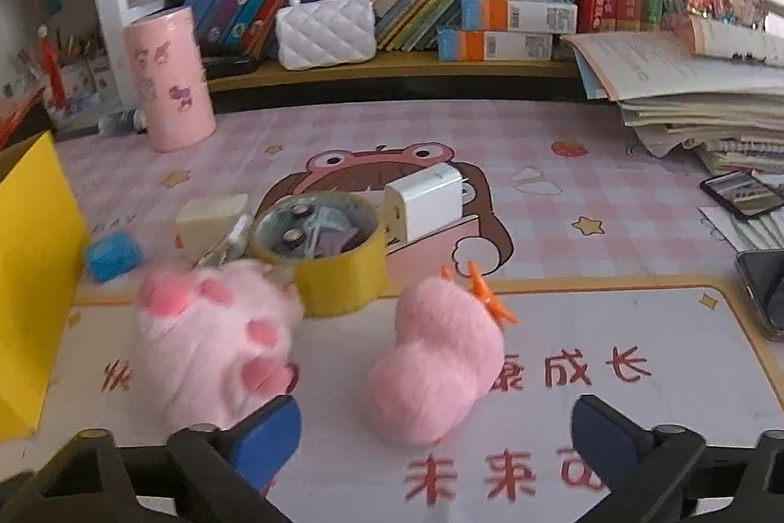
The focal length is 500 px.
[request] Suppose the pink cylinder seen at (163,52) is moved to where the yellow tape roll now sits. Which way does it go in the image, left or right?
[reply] Right.
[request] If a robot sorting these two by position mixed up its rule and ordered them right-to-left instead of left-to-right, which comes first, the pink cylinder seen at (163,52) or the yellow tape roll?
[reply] The yellow tape roll.
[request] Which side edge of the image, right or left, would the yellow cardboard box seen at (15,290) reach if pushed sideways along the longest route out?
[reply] Right.
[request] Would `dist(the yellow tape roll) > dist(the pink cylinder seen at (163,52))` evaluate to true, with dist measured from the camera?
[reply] No.
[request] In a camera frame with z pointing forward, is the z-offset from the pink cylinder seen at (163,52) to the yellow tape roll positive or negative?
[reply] Negative.
